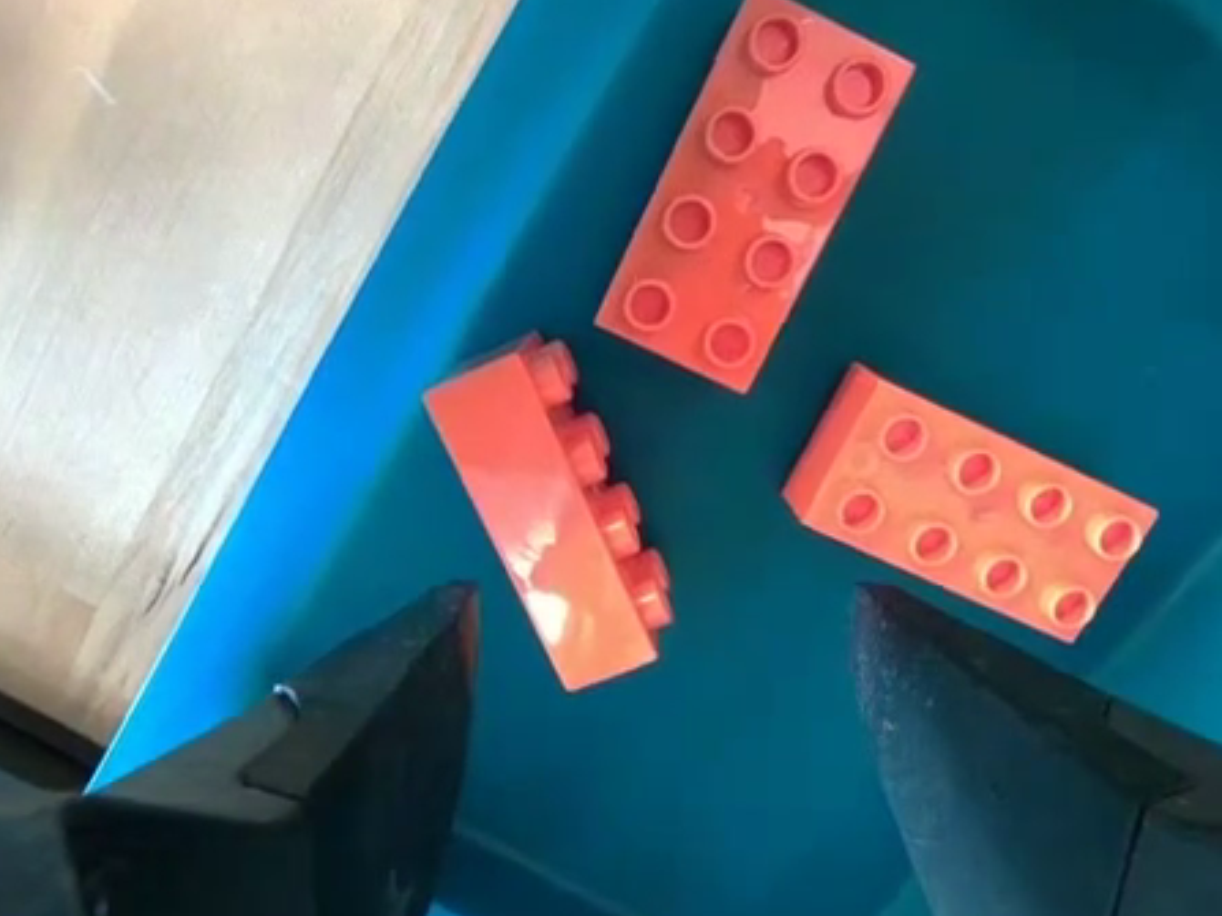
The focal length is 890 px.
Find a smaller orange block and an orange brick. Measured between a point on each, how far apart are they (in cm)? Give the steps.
Smaller orange block: pixel (917, 488), depth ≈ 17.0 cm
Orange brick: pixel (802, 91), depth ≈ 15.2 cm
Gap across the image ≈ 7.3 cm
Depth gap = 17.0 - 15.2 = 1.8 cm
Total distance = √(gap across the image² + depth gap²) = √(7.3² + 1.8²) = 7.5 cm
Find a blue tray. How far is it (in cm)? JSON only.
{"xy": [1135, 263], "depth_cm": 17.8}
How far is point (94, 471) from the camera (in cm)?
19.7
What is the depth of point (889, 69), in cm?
15.0
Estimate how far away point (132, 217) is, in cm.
18.0
